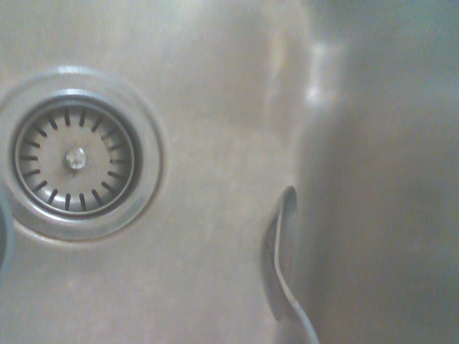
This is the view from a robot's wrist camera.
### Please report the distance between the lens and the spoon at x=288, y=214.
Around 36.3 centimetres

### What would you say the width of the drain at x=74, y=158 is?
Around 11.0 centimetres

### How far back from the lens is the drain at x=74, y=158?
Around 33.7 centimetres

